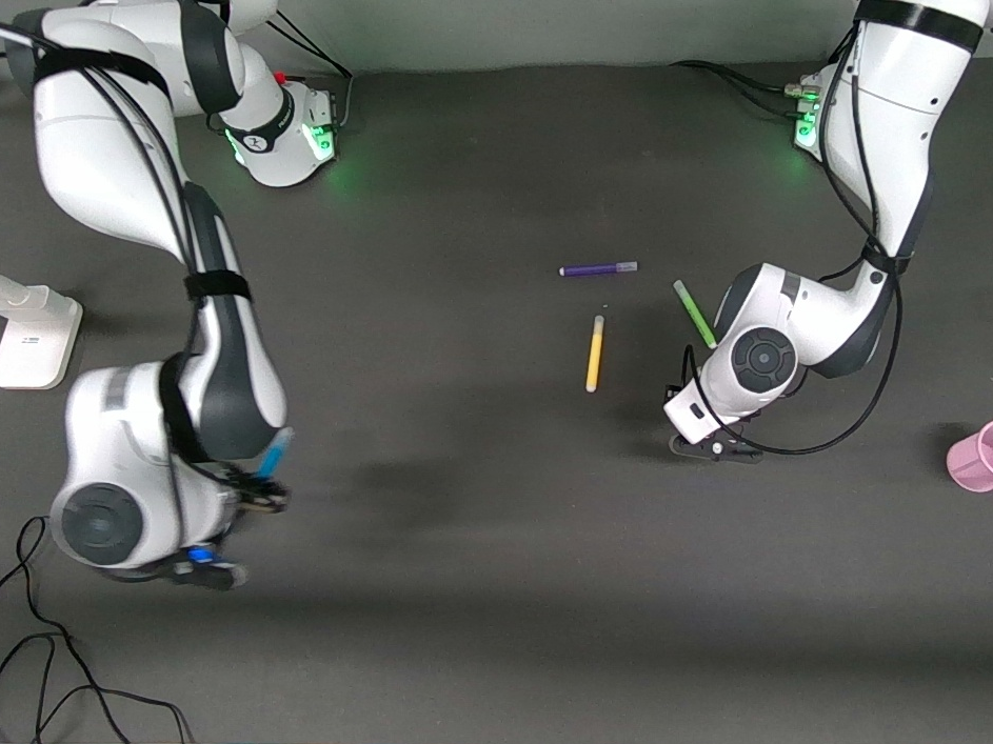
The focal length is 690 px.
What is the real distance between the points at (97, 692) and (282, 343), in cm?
57.1
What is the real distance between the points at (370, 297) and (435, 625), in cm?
55.3
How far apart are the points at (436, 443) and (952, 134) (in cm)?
107.3
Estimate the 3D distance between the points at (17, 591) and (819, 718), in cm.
117.5
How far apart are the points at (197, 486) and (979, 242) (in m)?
1.229
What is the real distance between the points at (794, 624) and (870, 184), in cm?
61.4
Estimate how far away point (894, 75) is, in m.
0.611
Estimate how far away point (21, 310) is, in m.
1.139
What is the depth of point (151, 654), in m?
0.988
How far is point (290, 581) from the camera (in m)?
1.015
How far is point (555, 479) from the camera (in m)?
1.058
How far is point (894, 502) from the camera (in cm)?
101.9
